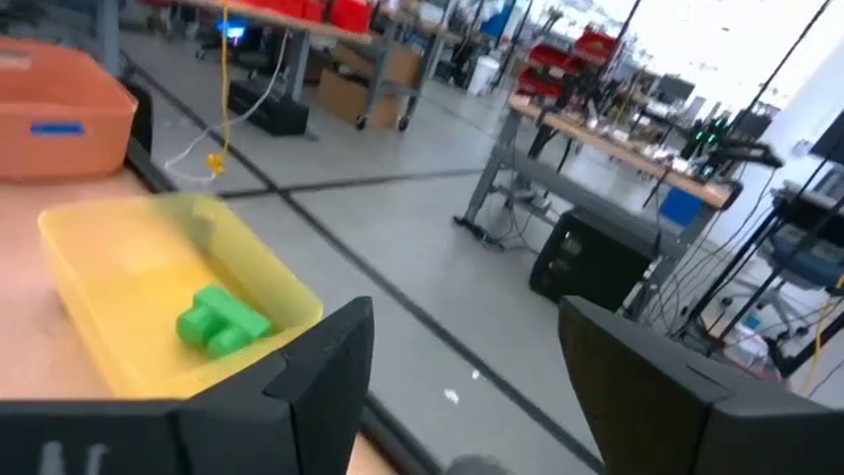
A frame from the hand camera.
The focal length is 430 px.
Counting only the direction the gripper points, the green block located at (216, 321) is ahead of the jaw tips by 18 cm.
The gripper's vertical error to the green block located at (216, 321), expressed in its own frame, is 11 cm down.
